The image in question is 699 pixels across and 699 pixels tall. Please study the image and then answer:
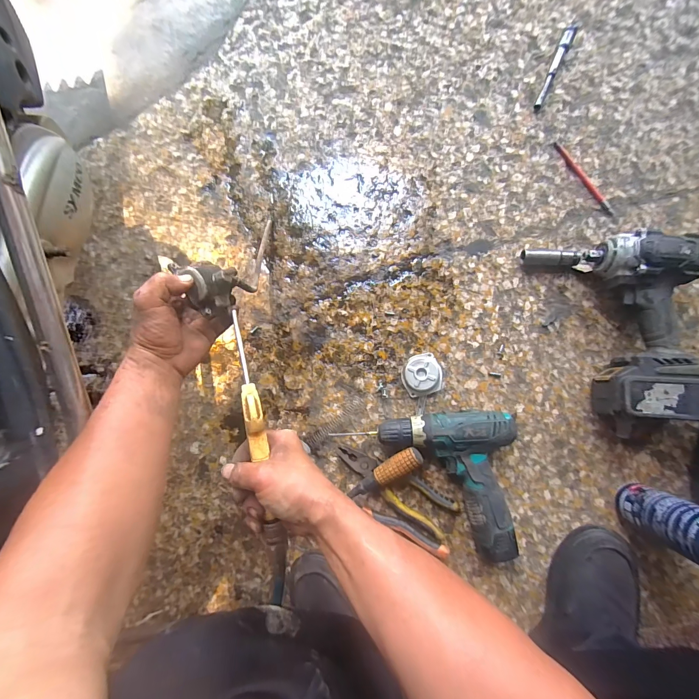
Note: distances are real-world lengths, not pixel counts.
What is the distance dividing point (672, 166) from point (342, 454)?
66.3cm

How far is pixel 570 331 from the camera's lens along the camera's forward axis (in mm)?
492

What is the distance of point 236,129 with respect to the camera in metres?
0.592

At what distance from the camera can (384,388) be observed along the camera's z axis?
52.1cm

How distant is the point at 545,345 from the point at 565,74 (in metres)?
0.440

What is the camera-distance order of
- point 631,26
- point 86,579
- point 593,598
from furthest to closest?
point 631,26, point 593,598, point 86,579

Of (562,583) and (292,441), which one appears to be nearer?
(292,441)

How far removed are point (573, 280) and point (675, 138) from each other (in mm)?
259

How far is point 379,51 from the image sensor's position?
573mm

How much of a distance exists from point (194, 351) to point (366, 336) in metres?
0.262

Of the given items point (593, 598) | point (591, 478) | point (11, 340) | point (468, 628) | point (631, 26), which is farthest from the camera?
point (631, 26)

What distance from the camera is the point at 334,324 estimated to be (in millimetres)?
542

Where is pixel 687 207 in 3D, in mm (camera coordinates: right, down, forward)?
(501, -211, 485)

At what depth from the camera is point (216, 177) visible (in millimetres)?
588

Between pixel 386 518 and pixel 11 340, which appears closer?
pixel 11 340

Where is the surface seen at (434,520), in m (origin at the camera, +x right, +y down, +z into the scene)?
(0.128, 0.257, 0.491)

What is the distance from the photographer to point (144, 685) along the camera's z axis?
0.611 feet

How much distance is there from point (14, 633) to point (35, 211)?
0.426m

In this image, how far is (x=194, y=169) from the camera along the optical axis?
597 millimetres

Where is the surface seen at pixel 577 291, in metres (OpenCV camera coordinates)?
(0.346, -0.088, 0.497)

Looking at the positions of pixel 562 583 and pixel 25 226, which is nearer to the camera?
pixel 25 226

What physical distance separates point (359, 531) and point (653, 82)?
2.516 feet

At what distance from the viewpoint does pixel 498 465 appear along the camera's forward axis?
489mm
